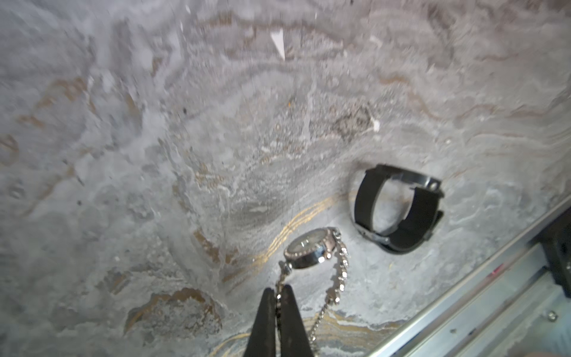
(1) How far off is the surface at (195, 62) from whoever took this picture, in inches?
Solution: 5.0 inches
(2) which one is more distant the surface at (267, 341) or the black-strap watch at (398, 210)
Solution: the black-strap watch at (398, 210)
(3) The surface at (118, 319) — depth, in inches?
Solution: 4.4 inches
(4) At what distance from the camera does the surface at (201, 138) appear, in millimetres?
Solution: 126 millimetres
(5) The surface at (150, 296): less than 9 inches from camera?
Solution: yes
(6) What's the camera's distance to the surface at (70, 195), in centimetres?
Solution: 10.8 centimetres
